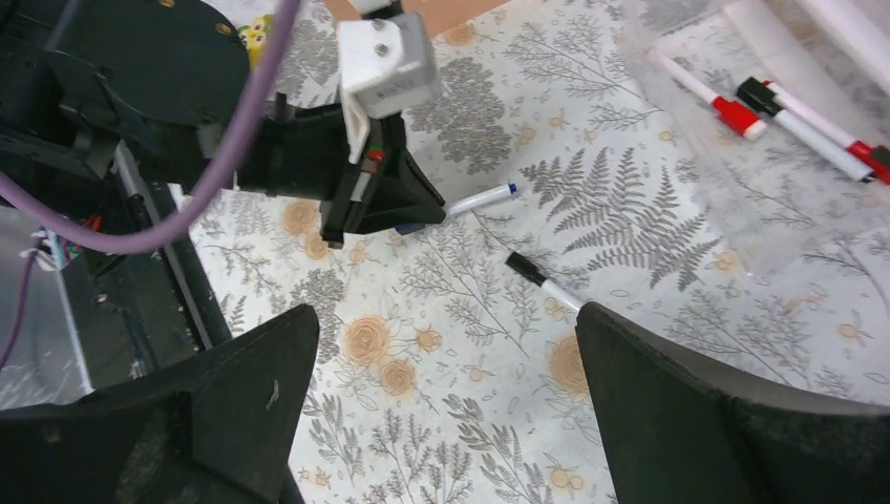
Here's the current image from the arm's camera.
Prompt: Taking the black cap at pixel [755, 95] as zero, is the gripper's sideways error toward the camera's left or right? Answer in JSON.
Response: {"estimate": "left"}

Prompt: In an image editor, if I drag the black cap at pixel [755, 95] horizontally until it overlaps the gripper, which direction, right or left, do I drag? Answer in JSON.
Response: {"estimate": "left"}

